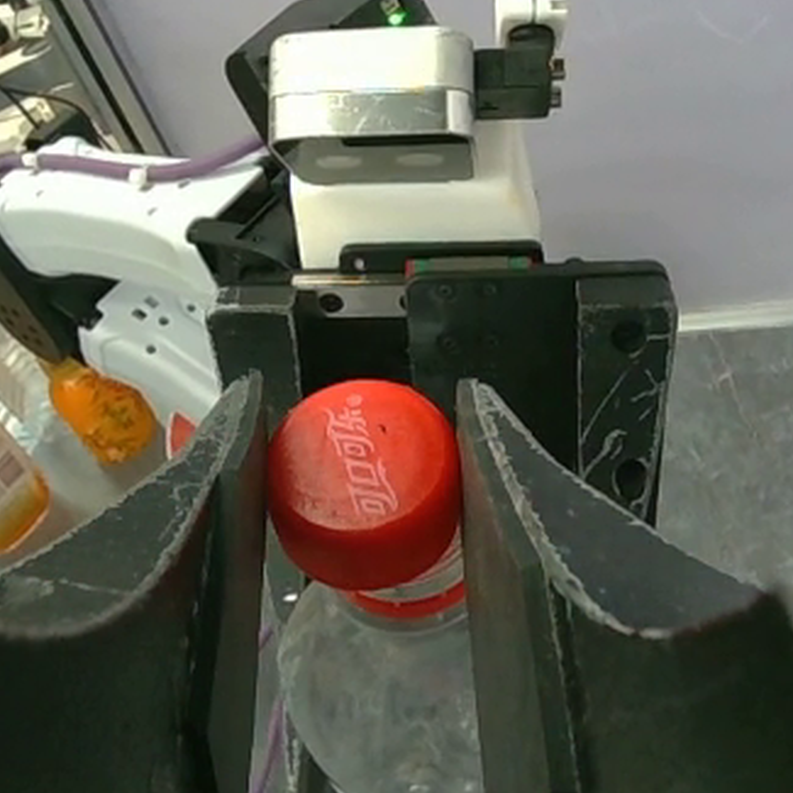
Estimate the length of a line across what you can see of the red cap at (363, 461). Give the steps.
Real span ~ 2.9 cm
Edges: (363, 381), (363, 589)
Span in pixels = 589 - 381 = 208 px
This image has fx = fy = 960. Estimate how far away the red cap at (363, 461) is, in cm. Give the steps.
Distance = focal length * real span / span in pixels = 960 * 2.9 / 208 = 13.4 cm
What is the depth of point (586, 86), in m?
0.686
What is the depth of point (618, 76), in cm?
67.5
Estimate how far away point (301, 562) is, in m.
0.134
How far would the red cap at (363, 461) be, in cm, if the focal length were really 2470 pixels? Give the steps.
Distance = focal length * real span / span in pixels = 2470 * 2.9 / 208 = 34.4 cm
